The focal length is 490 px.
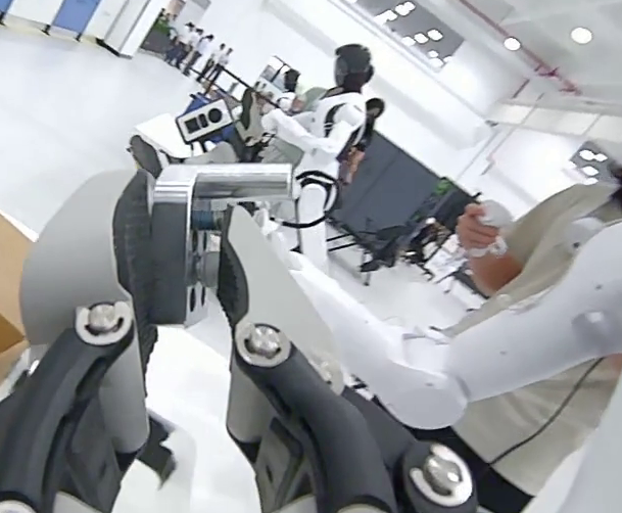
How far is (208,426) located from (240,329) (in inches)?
26.54

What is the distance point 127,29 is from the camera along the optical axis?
6.244 m

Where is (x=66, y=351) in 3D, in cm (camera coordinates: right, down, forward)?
(-4.1, 1.7, 7.8)

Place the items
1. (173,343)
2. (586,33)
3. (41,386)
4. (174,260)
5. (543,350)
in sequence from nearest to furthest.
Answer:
(41,386) → (174,260) → (543,350) → (173,343) → (586,33)

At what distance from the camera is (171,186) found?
12.6 centimetres

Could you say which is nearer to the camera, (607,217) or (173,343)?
(173,343)

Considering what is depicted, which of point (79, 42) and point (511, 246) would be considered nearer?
point (511, 246)

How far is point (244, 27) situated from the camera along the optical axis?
22.739 feet

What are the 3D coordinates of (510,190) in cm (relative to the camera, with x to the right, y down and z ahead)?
(260.4, -89.6, 726.8)

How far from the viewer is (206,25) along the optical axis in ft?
22.799

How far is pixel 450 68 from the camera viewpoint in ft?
23.263

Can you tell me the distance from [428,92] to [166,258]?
24.710 ft

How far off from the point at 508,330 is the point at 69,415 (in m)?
0.652

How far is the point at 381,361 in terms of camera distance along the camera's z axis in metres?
0.677

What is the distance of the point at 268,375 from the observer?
0.088 meters

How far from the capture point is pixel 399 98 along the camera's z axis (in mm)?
7144

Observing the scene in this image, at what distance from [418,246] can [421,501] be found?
636.2 cm
